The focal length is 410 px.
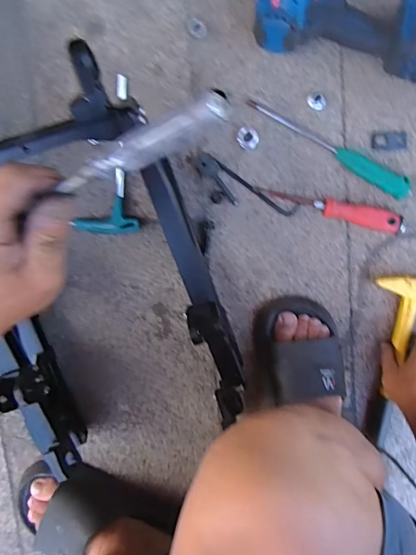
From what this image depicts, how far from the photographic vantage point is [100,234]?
0.570 m

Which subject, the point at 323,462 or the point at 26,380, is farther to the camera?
the point at 26,380

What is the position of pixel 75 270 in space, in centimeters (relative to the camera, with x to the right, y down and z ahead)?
(-17.0, -1.0, 57.9)

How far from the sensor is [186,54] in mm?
537

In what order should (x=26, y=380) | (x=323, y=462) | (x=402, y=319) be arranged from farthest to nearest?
(x=402, y=319), (x=26, y=380), (x=323, y=462)

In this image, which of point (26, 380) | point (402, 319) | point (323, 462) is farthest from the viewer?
point (402, 319)

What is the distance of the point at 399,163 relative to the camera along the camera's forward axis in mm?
539

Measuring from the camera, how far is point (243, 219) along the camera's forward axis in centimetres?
56.6

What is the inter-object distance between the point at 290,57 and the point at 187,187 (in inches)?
8.69

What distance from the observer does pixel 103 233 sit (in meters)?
0.569

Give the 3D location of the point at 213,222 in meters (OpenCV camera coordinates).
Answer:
(0.011, -0.076, 0.567)

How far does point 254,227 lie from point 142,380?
265mm

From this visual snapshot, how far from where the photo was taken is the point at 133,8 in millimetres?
532

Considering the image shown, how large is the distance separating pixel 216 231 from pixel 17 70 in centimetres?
31.6

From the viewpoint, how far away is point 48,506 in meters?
0.577

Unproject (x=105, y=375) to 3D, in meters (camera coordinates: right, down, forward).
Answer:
(-0.137, 0.135, 0.601)

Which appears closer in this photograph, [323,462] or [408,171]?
[323,462]

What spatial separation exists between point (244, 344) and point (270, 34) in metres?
0.401

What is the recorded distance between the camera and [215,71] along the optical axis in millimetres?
538

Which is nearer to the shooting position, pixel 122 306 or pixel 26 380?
pixel 26 380

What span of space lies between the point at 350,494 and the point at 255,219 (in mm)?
400

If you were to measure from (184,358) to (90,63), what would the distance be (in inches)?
14.87

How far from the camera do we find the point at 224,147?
55.3cm
